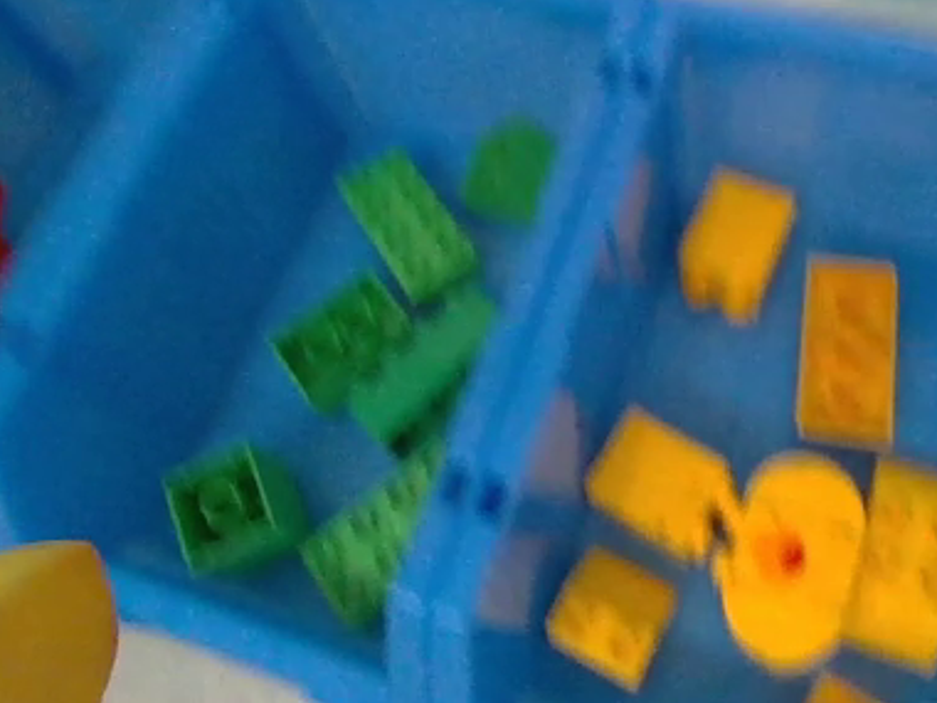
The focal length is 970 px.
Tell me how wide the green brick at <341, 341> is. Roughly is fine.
about 5 cm

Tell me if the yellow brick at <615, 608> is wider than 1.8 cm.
yes

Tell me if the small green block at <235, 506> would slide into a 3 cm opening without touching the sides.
no

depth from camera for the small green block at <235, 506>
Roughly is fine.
about 33 cm

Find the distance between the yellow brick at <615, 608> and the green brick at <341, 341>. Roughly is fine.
about 14 cm

